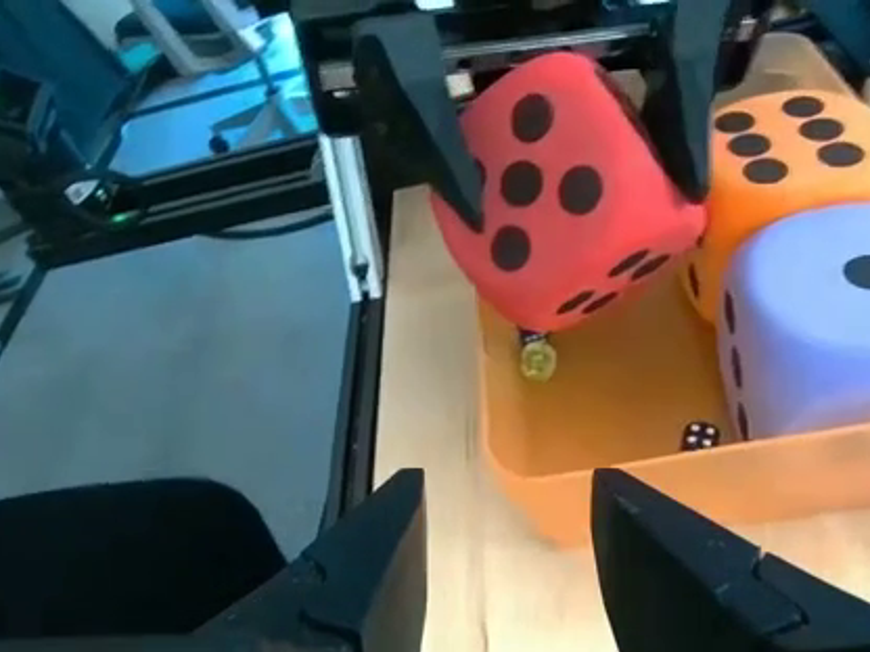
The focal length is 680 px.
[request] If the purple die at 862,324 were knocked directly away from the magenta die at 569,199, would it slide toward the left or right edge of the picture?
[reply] right
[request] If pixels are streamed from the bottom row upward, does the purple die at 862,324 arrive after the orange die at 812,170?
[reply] no
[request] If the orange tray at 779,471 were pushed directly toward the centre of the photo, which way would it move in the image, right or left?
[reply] left
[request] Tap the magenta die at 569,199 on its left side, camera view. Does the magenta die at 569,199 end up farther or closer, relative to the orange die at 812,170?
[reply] closer
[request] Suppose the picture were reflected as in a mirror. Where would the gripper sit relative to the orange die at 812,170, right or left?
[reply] right
